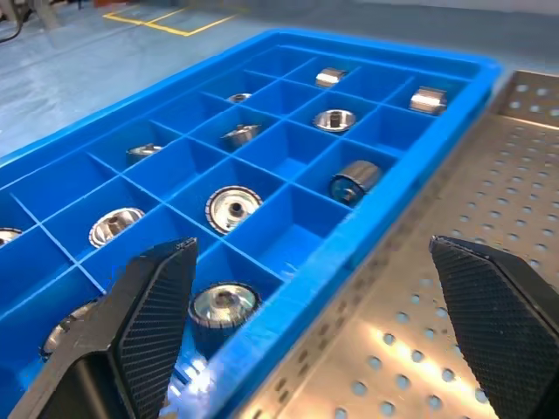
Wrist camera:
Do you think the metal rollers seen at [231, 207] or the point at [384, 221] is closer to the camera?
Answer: Going with the point at [384, 221].
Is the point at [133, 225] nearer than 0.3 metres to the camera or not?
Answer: Yep.
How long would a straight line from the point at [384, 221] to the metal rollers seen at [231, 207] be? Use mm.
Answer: They're about 100 millimetres apart.
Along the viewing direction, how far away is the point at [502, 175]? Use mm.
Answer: It's roughly 258 millimetres from the lens.
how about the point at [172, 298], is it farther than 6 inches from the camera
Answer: Nope.
